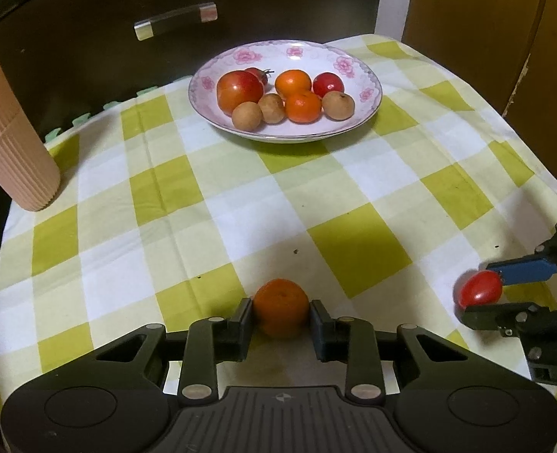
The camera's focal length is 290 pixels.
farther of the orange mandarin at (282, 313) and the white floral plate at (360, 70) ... the white floral plate
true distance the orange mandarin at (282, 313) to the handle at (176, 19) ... 30.5 centimeters
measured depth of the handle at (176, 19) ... 23.6 centimeters
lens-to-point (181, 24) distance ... 24.3 centimeters
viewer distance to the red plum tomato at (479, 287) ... 14.9 centimeters
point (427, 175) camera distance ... 22.8 centimeters
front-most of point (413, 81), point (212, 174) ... point (212, 174)
